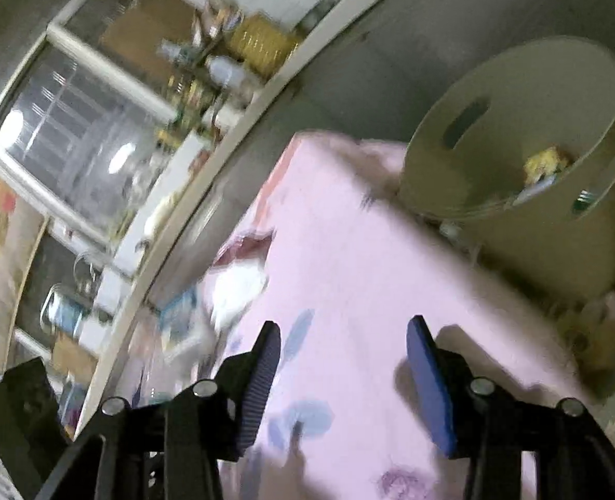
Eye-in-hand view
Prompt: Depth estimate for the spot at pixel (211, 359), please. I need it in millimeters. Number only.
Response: 327

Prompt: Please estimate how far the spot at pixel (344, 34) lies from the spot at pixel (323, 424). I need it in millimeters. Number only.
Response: 631

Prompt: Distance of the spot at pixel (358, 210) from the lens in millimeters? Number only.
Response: 208

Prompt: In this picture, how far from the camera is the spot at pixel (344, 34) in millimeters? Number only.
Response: 515

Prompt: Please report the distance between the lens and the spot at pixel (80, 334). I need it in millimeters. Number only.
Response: 1218

